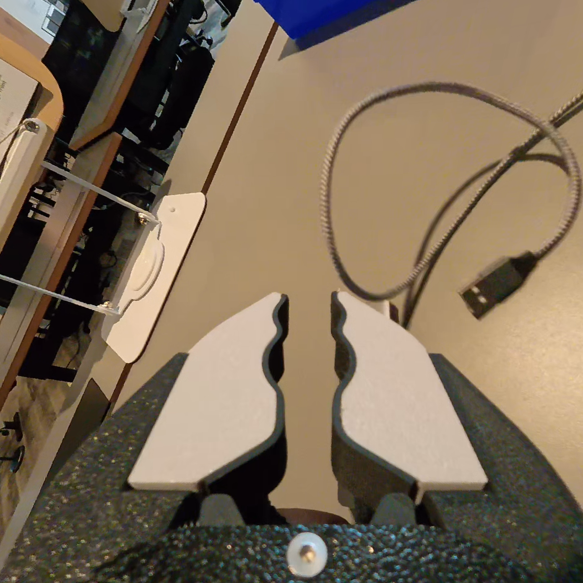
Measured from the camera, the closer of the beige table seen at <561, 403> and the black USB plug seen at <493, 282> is the beige table.
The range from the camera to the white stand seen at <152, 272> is 44.6 cm.
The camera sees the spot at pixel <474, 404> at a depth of 7.6 cm.
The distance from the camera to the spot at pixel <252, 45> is 51.4 cm.
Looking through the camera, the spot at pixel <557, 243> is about 14.9 cm away.
